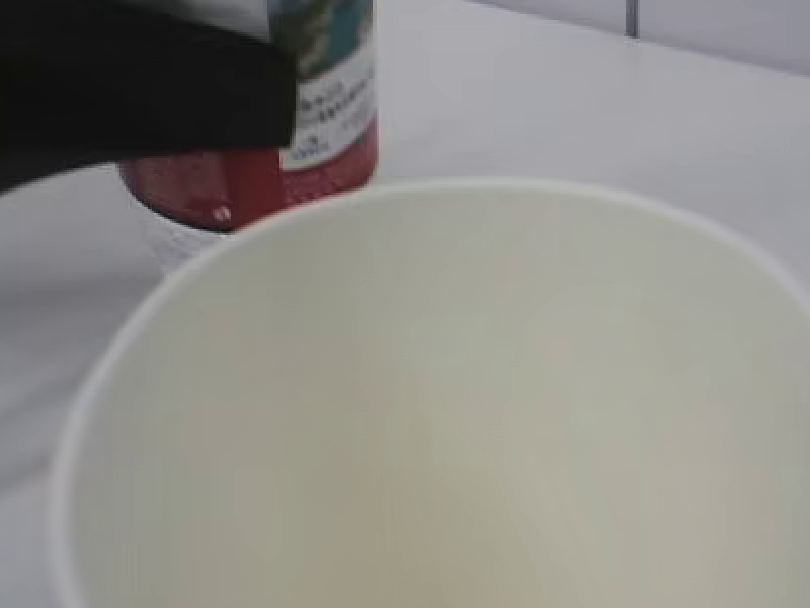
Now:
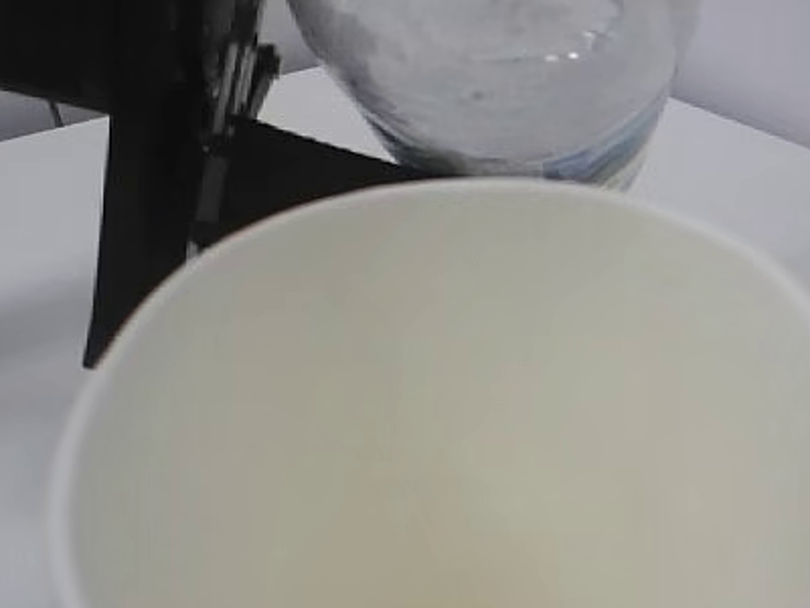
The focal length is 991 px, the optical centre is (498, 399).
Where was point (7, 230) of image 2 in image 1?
out of view
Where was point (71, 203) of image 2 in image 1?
out of view
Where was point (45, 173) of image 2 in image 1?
out of view
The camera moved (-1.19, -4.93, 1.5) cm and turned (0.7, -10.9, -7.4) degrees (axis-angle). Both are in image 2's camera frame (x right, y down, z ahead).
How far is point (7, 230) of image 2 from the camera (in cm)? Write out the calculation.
In image 1: out of view, so can't triangulate
Estimated depth ≈ 52.5 cm
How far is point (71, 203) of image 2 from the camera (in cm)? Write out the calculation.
In image 1: out of view, so can't triangulate
Estimated depth ≈ 54.9 cm
